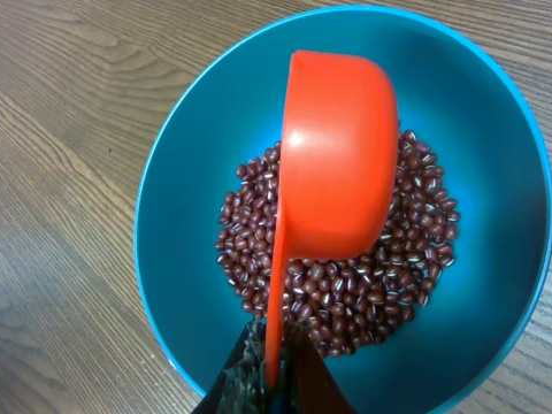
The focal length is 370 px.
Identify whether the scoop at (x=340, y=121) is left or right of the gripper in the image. right
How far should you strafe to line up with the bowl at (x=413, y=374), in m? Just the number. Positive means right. 0.050
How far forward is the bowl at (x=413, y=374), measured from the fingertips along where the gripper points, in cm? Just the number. 3.2
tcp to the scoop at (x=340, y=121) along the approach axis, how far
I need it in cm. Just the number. 2.0
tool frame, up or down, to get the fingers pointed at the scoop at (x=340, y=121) up
